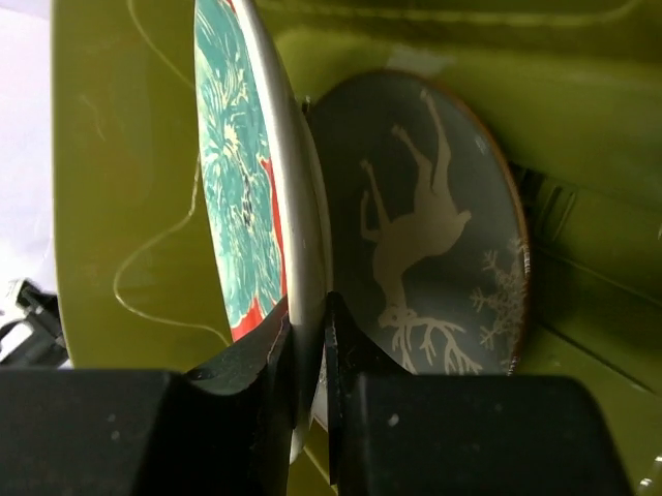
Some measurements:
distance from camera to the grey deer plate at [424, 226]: 19.1 centimeters.
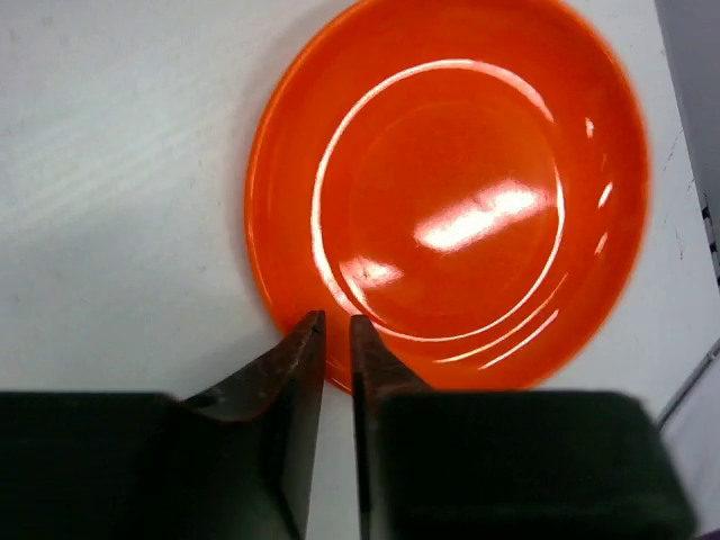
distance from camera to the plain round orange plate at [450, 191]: 17.3 centimeters.
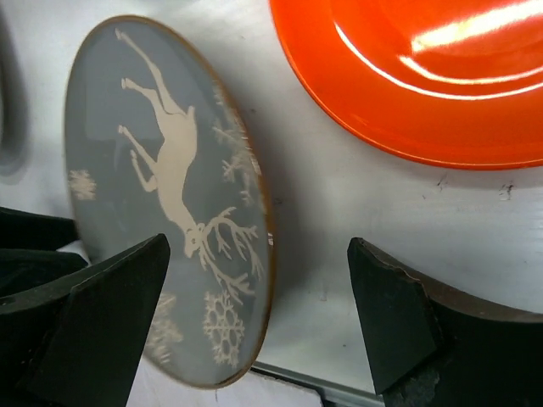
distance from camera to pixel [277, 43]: 14.7 centimeters.
